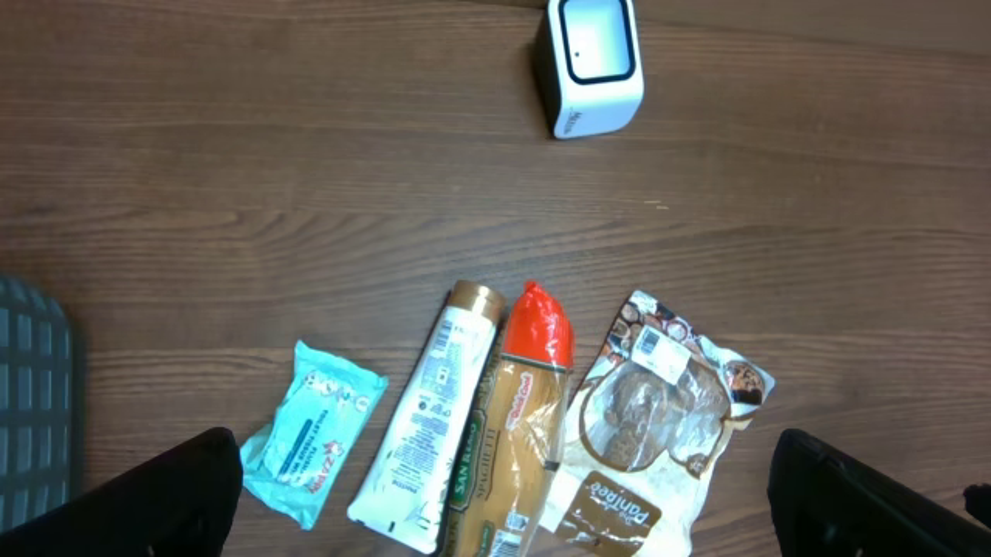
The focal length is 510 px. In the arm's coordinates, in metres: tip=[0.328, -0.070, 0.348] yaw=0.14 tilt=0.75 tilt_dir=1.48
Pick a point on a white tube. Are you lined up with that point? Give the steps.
White tube: pixel (431, 433)
Going straight down, the gripper lands at: (409, 427)
Offset right in the picture ≈ 0.017 m
Offset up in the picture ≈ -0.004 m
Picture right, in the arm's axes = (cos(yaw), sin(yaw)) = (cos(0.14), sin(0.14)) = (0.990, 0.140)
Picture up, in the arm's axes = (-sin(yaw), cos(yaw)) = (-0.140, 0.990)
Move = offset right × picture right + offset up × picture up = 0.017 × (0.990, 0.140) + (-0.004) × (-0.140, 0.990) = (0.017, -0.002) m
Goal = tip + move = (0.328, -0.070) + (0.017, -0.002) = (0.345, -0.072) m
Distance to move = √(0.017² + (-0.002)²) = 0.017 m
Lined up (within 0.02 m)? 0.017 < 0.02, so yes
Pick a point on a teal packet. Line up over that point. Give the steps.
Teal packet: pixel (315, 433)
Going straight down, the gripper lands at: (409, 427)
Offset right in the picture ≈ -0.073 m
Offset up in the picture ≈ -0.005 m
Picture right, in the arm's axes = (cos(yaw), sin(yaw)) = (cos(0.14), sin(0.14)) = (0.990, 0.140)
Picture up, in the arm's axes = (-sin(yaw), cos(yaw)) = (-0.140, 0.990)
Move = offset right × picture right + offset up × picture up = -0.073 × (0.990, 0.140) + (-0.005) × (-0.140, 0.990) = (-0.072, -0.015) m
Goal = tip + move = (0.328, -0.070) + (-0.072, -0.015) = (0.256, -0.085) m
Distance to move = √((-0.072)² + (-0.015)²) = 0.074 m
Lined up before the move (within 0.02 m)? 0.074 ≥ 0.02, so no
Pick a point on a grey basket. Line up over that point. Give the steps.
Grey basket: pixel (31, 404)
Going straight down, the gripper lands at: (409, 427)
Offset right in the picture ≈ -0.237 m
Offset up in the picture ≈ 0.013 m
Picture right, in the arm's axes = (cos(yaw), sin(yaw)) = (cos(0.14), sin(0.14)) = (0.990, 0.140)
Picture up, in the arm's axes = (-sin(yaw), cos(yaw)) = (-0.140, 0.990)
Move = offset right × picture right + offset up × picture up = -0.237 × (0.990, 0.140) + 0.013 × (-0.140, 0.990) = (-0.236, -0.020) m
Goal = tip + move = (0.328, -0.070) + (-0.236, -0.020) = (0.092, -0.090) m
Distance to move = √((-0.236)² + (-0.020)²) = 0.237 m
Lined up before the move (within 0.02 m)? 0.237 ≥ 0.02, so no
